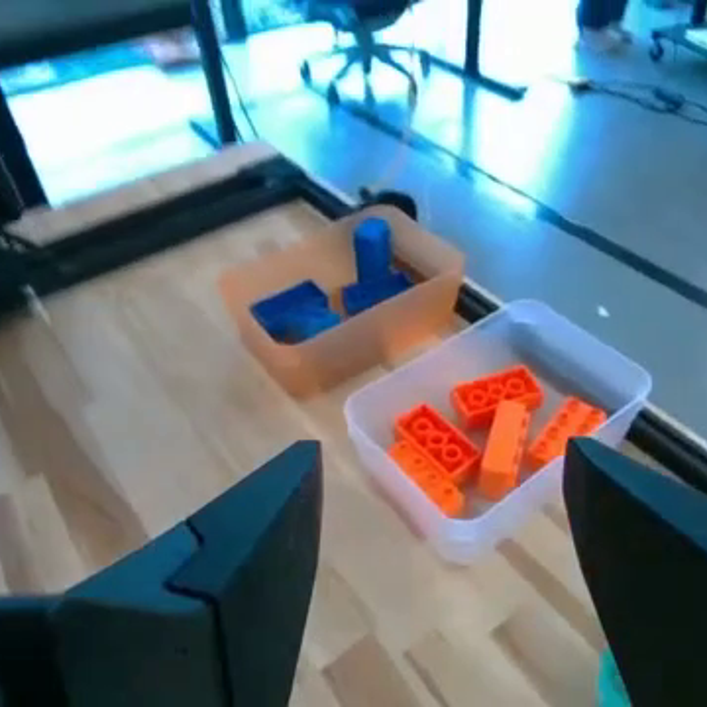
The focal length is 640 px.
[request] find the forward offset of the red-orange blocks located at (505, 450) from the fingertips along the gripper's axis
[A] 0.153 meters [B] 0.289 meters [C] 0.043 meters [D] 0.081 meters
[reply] B
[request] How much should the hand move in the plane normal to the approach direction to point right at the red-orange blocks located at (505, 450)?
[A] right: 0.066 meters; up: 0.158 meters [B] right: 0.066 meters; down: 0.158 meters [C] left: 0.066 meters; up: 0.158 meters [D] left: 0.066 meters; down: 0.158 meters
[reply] B
